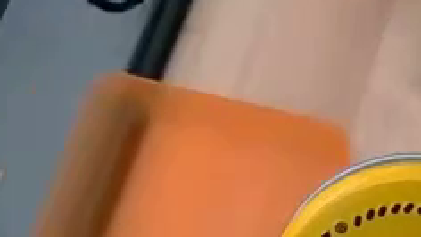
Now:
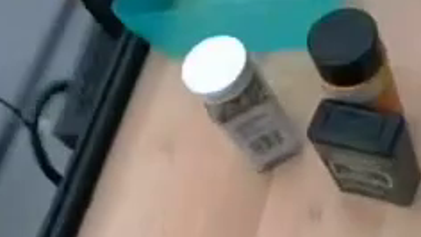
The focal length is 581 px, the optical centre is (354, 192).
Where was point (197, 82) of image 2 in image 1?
out of view
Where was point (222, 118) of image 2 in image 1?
out of view
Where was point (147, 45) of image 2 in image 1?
out of view
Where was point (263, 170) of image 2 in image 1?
out of view
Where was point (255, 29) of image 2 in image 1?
out of view
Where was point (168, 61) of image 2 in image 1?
out of view
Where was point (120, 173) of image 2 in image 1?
out of view
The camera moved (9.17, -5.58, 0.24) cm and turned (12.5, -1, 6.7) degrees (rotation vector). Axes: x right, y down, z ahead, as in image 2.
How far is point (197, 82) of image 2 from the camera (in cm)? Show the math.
Match in image 1: out of view, so can't triangulate
Estimated depth ~ 36.2 cm
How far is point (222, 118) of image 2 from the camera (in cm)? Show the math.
Match in image 1: out of view, so can't triangulate
Estimated depth ~ 38.2 cm
